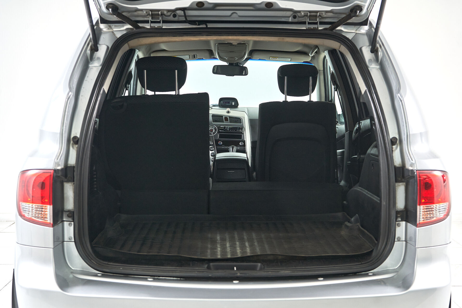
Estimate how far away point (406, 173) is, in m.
2.09
